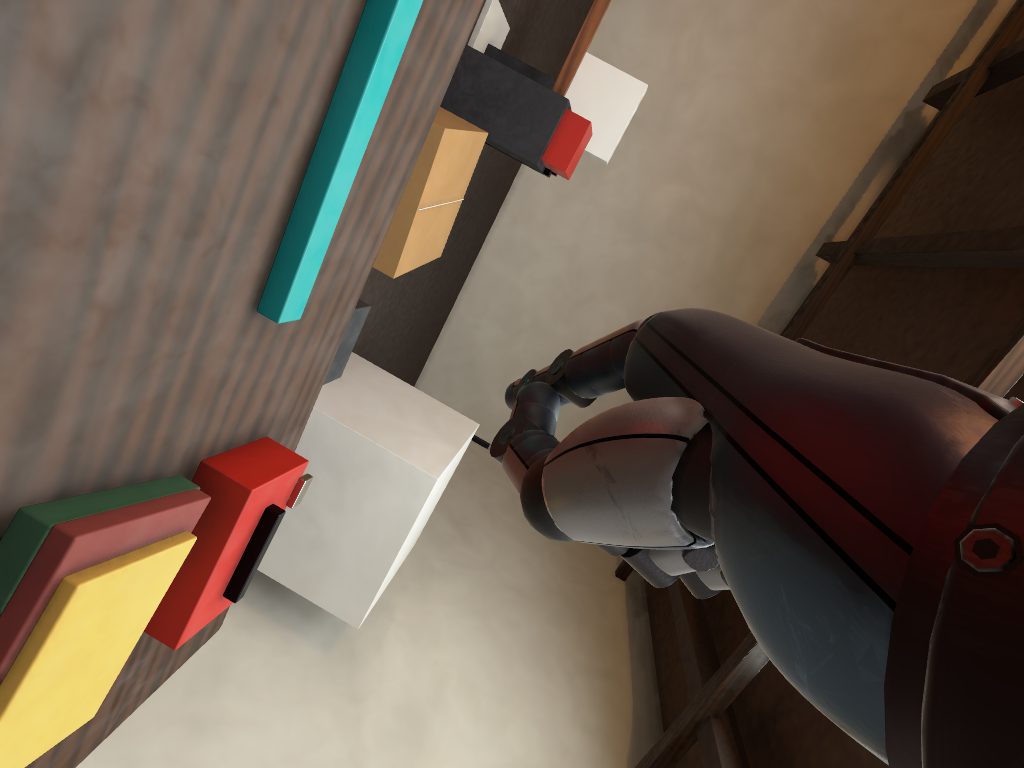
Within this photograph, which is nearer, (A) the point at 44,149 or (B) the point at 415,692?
(A) the point at 44,149

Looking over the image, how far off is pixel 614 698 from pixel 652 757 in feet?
1.958

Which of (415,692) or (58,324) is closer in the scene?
(58,324)

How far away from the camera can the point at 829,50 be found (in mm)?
3871

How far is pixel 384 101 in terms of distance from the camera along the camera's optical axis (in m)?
0.464

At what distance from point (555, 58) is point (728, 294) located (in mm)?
2353

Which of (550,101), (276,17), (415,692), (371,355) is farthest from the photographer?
(371,355)

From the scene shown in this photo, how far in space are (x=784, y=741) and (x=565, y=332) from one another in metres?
3.335

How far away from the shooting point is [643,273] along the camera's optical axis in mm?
4484

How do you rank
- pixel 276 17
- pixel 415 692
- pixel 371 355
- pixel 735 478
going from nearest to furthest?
pixel 735 478 < pixel 276 17 < pixel 415 692 < pixel 371 355

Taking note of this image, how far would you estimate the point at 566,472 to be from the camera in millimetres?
91

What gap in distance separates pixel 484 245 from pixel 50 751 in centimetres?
447.5

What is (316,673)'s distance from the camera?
227.0 centimetres

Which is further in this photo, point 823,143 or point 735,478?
point 823,143

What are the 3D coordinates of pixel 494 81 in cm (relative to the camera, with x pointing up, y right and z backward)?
(125.8, -7.3, -210.2)

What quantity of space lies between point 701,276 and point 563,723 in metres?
3.517

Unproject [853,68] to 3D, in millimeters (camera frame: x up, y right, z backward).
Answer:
(2416, 2615, -3871)

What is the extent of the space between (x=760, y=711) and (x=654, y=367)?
2930 millimetres

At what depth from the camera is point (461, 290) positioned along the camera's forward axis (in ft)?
15.768

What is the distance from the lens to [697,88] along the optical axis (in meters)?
4.082

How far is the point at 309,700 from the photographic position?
2.154 m

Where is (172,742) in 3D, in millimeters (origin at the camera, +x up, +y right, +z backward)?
(-1278, -1211, -1803)

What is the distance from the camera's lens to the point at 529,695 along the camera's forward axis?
2723 millimetres
